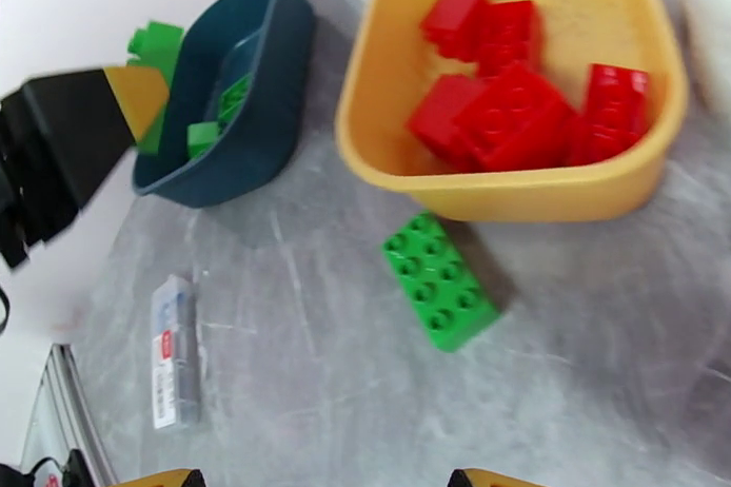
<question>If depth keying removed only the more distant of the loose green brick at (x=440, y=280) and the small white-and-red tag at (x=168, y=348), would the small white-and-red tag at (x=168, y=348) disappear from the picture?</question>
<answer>Yes.</answer>
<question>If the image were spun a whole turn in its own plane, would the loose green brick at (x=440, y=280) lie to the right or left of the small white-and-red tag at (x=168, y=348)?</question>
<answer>Right.</answer>
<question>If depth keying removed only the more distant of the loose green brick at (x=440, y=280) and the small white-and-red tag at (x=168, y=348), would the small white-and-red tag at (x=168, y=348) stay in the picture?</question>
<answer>No.</answer>
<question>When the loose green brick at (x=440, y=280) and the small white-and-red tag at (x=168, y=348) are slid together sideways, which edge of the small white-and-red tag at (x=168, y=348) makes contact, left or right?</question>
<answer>Right.</answer>
